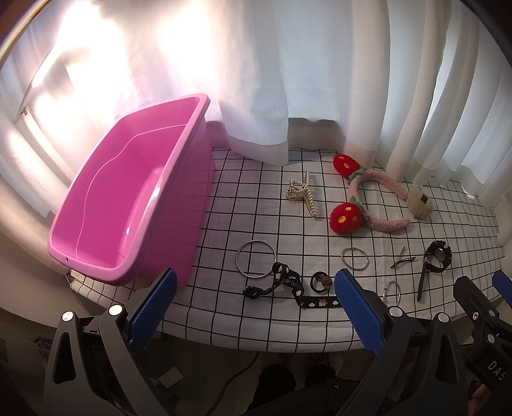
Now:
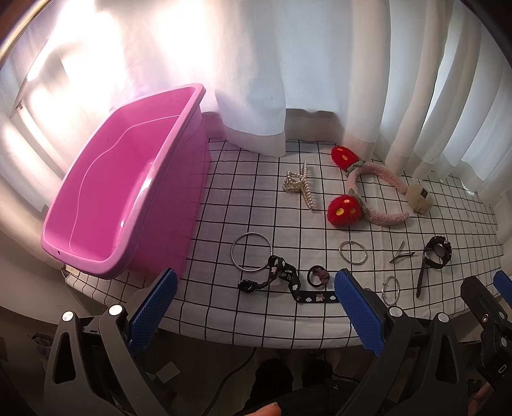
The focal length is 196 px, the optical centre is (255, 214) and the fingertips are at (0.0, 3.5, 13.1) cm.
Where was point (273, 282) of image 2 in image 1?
[277, 288]
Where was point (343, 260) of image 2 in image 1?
[345, 266]
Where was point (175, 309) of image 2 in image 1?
[181, 315]
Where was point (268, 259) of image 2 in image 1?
[273, 265]
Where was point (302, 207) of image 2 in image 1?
[305, 215]
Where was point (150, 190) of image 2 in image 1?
[159, 199]
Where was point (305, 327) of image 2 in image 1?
[308, 331]
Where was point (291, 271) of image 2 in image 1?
[294, 277]
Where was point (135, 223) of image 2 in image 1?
[145, 232]
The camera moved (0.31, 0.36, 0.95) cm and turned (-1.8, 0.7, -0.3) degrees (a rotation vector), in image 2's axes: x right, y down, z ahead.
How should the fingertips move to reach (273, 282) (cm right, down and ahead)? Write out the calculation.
Match in image 1: (277, 288)
Lens distortion: small
Corrected for the turn = (277, 288) rotated by (1.8, -0.7, 0.3) degrees = (274, 281)
Shift in x = 274 − 273 = 1 px, too small to triangulate
Depth ≈ 30.2 cm
Right of the camera ≈ 2.9 cm
Down from the camera ≈ 11.0 cm
Offset = (right, down, depth) − fingertips = (2.9, 11.0, 30.2) − (0.0, 3.5, 13.1) = (2.9, 7.5, 17.1) cm
Between the fingers? no
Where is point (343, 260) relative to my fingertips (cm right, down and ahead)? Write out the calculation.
Match in image 1: (345, 266)
Lens distortion: too large to triangulate
Depth ≈ 30.6 cm
Right of the camera ≈ 15.1 cm
Down from the camera ≈ 8.0 cm
Offset = (right, down, depth) − fingertips = (15.1, 8.0, 30.6) − (0.0, 3.5, 13.1) = (15.1, 4.5, 17.5) cm
Between the fingers? no
